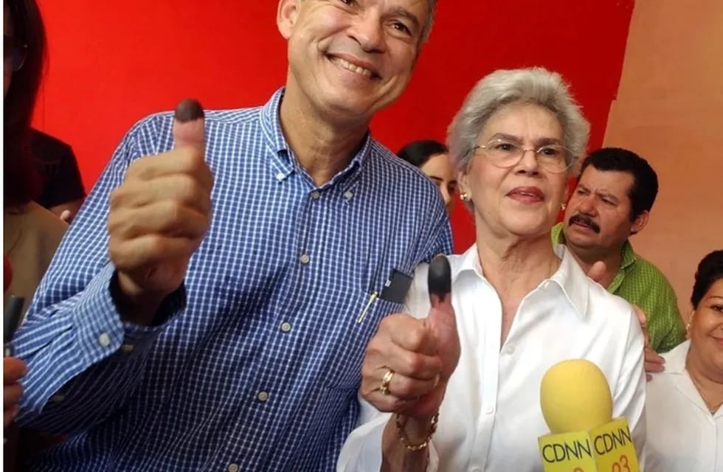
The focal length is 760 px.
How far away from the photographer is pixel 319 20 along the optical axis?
113 cm

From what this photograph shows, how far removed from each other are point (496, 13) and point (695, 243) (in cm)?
122

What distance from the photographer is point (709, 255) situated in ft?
6.51

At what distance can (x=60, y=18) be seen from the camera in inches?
87.3

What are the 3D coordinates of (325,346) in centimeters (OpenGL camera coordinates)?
(-5, -16, -113)

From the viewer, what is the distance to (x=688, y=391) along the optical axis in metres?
1.75

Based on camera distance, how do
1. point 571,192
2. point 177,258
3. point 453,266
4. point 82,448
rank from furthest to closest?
point 571,192, point 453,266, point 82,448, point 177,258

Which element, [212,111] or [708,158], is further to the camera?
[708,158]

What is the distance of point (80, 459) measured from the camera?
108 cm

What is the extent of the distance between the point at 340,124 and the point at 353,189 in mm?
117

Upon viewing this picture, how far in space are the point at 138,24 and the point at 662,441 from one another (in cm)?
185

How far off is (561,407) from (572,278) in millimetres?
439

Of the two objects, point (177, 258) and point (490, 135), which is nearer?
point (177, 258)

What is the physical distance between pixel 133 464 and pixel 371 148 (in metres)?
0.62

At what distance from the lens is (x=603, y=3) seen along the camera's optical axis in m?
3.19

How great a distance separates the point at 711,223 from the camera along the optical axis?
3018 millimetres

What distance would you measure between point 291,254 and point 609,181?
1692mm

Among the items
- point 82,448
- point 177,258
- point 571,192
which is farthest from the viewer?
point 571,192

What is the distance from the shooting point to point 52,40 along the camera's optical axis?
2.21 m

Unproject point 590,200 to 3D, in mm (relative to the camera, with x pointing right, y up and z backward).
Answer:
(749, 115, -2492)

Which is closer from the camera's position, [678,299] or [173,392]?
[173,392]

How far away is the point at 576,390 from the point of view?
92 centimetres

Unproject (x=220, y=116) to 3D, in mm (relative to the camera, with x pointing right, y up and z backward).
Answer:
(-224, 189, -1210)
